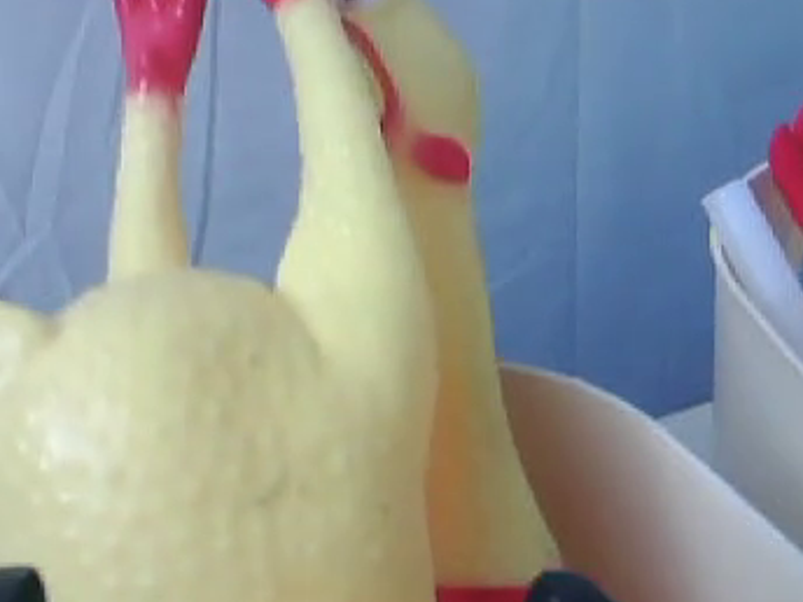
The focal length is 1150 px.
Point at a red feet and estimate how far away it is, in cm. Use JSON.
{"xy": [157, 10], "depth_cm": 27.1}
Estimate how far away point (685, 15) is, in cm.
50.6
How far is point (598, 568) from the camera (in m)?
0.25
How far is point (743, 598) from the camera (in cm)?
22.6
